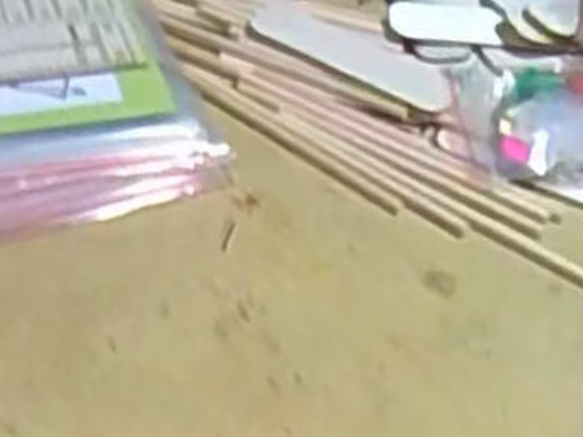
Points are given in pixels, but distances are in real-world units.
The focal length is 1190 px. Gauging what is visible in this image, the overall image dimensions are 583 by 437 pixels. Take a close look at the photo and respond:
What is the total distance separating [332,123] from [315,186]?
38 millimetres

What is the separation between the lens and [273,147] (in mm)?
507

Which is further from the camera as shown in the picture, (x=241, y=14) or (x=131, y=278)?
(x=241, y=14)

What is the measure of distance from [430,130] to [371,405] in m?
0.146

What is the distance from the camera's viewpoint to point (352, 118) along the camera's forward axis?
0.517 meters

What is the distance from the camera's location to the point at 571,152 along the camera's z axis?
0.500 meters

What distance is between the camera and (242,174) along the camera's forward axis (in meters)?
0.485

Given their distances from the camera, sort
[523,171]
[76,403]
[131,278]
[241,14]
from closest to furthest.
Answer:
1. [76,403]
2. [131,278]
3. [523,171]
4. [241,14]

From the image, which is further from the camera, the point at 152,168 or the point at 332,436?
the point at 152,168

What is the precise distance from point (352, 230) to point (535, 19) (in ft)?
0.527

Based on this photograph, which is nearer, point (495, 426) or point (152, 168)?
point (495, 426)

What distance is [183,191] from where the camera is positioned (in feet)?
1.546

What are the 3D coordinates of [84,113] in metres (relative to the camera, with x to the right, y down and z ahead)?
(-0.084, -0.042, 0.479)

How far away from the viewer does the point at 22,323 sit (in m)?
0.423

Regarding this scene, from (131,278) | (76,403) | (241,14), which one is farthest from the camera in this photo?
(241,14)

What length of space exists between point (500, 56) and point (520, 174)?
0.084 meters

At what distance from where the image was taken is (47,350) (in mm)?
413

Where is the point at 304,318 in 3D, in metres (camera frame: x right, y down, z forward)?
(0.005, 0.036, 0.436)

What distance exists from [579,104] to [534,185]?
0.048m

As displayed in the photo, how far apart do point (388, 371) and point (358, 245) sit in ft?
0.201

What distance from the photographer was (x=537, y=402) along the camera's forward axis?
0.415m

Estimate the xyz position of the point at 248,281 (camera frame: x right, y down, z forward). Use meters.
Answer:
(-0.016, 0.023, 0.447)

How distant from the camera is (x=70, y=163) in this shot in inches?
18.07
